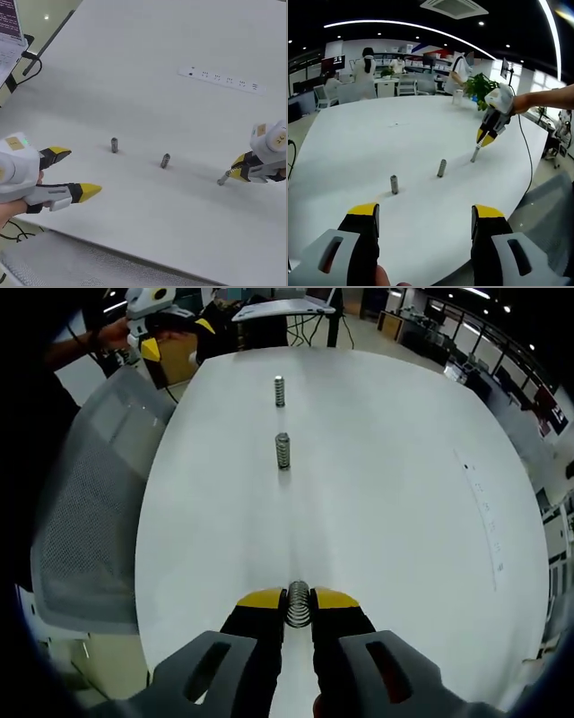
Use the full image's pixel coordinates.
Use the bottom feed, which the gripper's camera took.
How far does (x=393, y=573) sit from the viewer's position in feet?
0.62

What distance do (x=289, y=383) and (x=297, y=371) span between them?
71 mm

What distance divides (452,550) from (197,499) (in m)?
0.36

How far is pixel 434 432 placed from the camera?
290 millimetres

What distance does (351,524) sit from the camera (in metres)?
0.21

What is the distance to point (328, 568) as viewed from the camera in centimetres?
19.3

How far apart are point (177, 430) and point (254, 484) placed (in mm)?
202

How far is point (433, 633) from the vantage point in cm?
15.3

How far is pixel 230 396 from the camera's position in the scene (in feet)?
1.02

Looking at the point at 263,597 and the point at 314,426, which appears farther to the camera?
the point at 314,426

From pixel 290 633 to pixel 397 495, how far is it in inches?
8.49

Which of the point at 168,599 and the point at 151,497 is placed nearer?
the point at 168,599

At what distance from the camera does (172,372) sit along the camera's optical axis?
4.871 ft

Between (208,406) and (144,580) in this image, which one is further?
(208,406)

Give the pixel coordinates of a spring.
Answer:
(297, 603)

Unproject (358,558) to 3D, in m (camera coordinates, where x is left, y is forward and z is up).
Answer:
(-0.072, 0.197, -0.058)

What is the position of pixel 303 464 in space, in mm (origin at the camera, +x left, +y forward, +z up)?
(-12, 245, 56)

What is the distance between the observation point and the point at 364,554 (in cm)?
19.9
